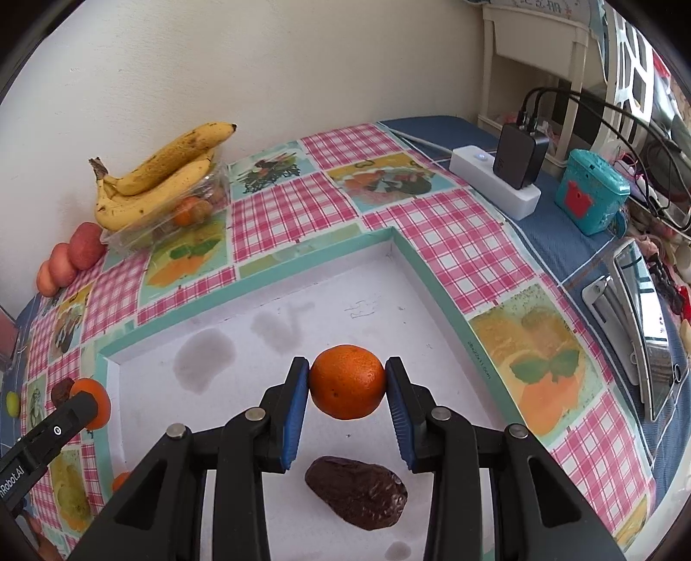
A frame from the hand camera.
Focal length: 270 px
(1) Now find how far the point at column 343, row 447 is from the dark wrinkled avocado located at column 356, row 492.
Solution: 1.5 inches
(2) Give an estimate of the distance between the point at column 379, row 157 and the point at column 348, row 209.
Solution: 5.2 inches
(3) Say the depth of the point at column 343, row 447.
Solution: 5.5 inches
(4) the depth at the point at column 348, row 209?
Solution: 9.6 inches
(5) Of the dark wrinkled avocado located at column 356, row 492 and the point at column 362, row 106, which one is farther from the camera?
Solution: the point at column 362, row 106
